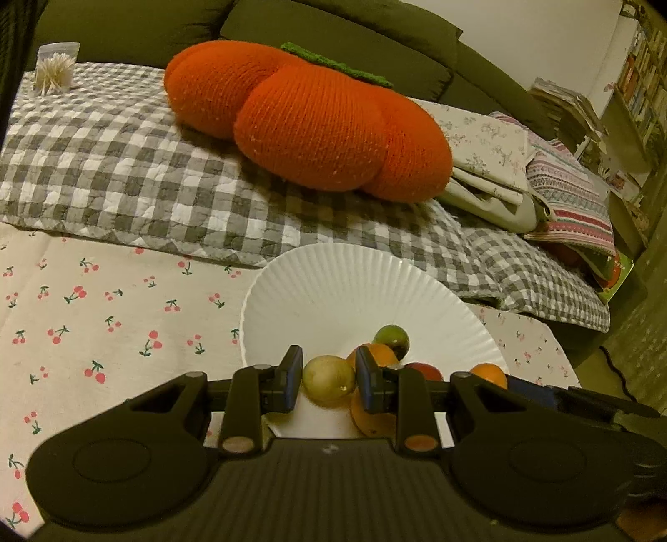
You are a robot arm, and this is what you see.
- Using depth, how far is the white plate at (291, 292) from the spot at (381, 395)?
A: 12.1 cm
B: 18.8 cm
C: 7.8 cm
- A
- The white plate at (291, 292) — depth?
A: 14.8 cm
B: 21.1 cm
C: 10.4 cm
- B
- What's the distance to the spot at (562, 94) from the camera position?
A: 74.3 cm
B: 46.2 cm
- A
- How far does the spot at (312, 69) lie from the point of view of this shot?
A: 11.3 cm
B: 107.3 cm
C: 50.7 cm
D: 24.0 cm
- D
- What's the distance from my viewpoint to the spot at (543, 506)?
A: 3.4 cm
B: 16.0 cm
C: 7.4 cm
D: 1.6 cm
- A
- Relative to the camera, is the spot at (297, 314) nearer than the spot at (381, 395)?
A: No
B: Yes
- A
